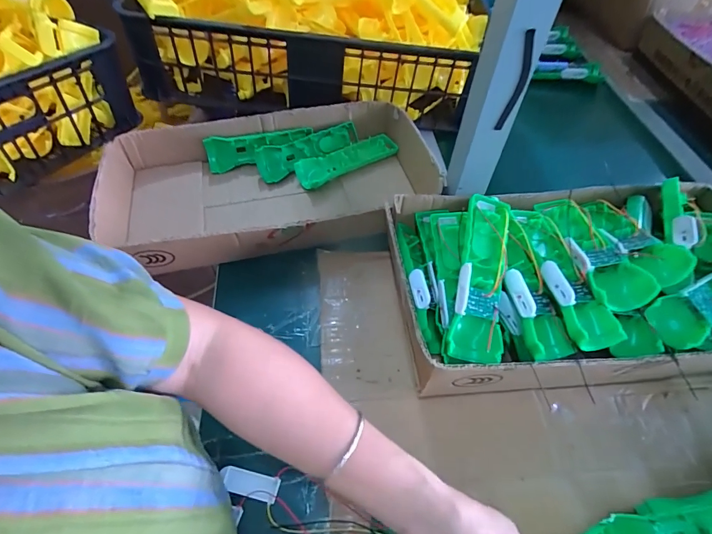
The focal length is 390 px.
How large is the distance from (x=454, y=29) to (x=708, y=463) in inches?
25.18

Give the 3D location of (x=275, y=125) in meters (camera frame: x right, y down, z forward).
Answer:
(-0.124, -0.218, 0.600)

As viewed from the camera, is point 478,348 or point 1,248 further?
point 478,348

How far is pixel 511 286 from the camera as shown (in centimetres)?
38.0

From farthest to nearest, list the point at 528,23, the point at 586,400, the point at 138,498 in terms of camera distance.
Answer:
the point at 586,400
the point at 528,23
the point at 138,498

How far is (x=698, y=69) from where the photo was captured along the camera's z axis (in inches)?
28.99

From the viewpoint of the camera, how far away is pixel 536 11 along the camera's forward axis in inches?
12.57

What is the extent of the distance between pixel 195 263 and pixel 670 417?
564 mm

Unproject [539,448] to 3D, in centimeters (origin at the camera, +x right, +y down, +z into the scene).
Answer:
(17.9, 17.6, 38.0)

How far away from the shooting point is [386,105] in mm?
610

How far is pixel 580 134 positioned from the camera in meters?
1.09

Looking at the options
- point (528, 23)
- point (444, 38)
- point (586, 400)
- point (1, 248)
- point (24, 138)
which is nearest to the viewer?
point (1, 248)

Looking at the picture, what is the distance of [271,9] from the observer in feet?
1.81

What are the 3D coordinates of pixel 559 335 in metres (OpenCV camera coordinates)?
(0.199, 0.067, 0.382)

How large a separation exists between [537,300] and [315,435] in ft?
0.80

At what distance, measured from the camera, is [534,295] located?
37.9 centimetres

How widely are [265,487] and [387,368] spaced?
0.537 ft

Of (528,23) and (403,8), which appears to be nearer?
(528,23)

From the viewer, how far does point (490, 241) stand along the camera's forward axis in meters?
0.39

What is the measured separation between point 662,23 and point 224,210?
1037mm

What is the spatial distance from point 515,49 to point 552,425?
36.3cm

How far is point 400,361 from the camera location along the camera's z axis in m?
0.43
